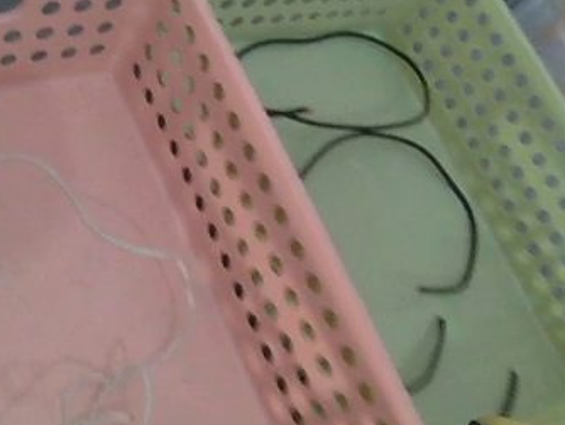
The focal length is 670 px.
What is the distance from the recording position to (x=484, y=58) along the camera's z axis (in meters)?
0.417

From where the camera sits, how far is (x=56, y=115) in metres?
0.311

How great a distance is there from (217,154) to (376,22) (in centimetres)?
21.6

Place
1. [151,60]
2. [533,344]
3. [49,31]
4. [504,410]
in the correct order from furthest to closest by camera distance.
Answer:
[533,344]
[504,410]
[151,60]
[49,31]

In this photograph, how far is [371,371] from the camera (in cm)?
24.6

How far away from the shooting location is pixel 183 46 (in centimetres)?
28.7

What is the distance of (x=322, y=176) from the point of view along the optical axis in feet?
1.255

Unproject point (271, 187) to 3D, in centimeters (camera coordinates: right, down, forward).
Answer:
(-0.5, -1.0, 26.6)

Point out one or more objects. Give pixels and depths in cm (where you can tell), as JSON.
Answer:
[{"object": "black cable", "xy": [472, 224]}, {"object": "pink basket", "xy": [241, 224], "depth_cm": 28.5}, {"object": "green basket", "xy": [562, 224], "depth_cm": 40.2}]

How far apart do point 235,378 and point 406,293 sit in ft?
0.398

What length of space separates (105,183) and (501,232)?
25.2cm

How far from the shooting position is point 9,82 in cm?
30.2

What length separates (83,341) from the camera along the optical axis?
27.2 cm

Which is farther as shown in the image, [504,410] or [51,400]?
[504,410]

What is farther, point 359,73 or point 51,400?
point 359,73

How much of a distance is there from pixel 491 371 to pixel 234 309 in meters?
0.167

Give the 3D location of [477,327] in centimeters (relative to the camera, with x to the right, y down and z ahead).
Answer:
(11.1, 6.6, 39.4)

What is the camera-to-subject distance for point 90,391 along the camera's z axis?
265 millimetres
